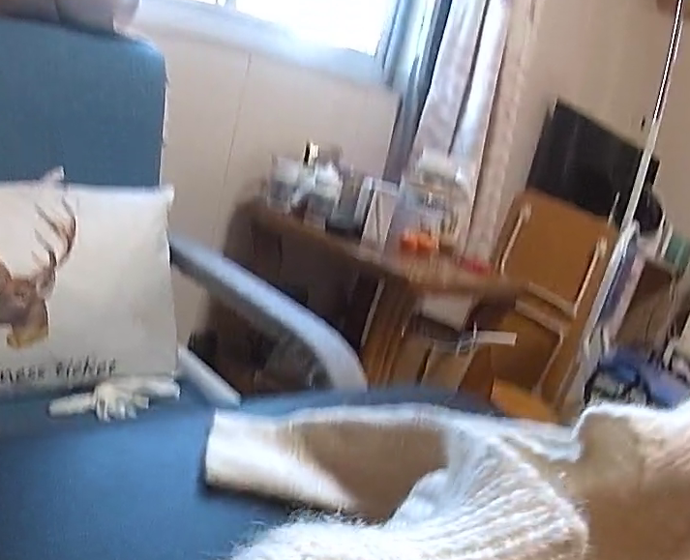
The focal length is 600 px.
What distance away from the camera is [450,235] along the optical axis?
5.082 feet

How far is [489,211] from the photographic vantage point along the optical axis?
1684mm

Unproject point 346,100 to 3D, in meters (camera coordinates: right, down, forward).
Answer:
(0.021, -0.492, 1.576)

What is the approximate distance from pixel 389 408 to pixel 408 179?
0.964 m

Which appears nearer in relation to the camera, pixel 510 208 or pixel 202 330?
pixel 202 330

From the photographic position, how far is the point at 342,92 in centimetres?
155.9

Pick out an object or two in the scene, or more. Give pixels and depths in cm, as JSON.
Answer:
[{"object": "deer cushion", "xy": [6, 290], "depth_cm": 67.8}]

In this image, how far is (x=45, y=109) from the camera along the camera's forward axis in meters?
0.820

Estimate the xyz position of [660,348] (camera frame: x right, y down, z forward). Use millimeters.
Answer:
(1466, 214, 2479)

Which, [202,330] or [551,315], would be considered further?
[551,315]

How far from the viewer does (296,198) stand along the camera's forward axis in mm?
1367

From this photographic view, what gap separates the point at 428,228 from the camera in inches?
57.04

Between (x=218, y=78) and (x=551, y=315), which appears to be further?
(x=551, y=315)

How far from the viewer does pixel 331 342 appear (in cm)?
76.7

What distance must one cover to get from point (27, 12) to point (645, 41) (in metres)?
2.804

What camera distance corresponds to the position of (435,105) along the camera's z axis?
1632 millimetres

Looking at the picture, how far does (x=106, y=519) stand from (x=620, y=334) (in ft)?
9.015

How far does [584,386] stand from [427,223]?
0.620m
